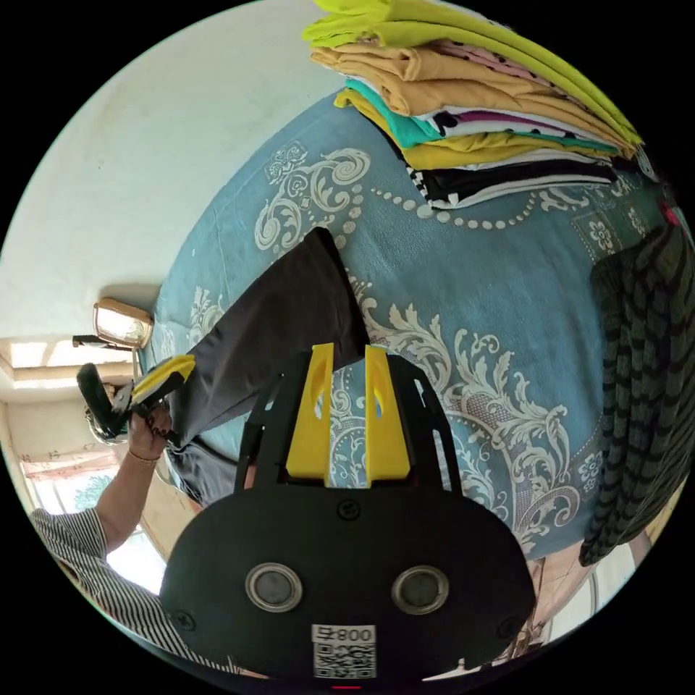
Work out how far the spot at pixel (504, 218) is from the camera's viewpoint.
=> About 0.150 metres.
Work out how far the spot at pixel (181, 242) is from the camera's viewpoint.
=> About 0.512 metres.
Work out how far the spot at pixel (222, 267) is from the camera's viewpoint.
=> About 0.376 metres.
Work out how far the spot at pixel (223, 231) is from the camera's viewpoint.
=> About 0.378 metres.
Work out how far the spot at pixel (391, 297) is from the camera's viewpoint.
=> About 0.214 metres.
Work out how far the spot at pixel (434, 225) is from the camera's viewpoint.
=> About 0.188 metres.
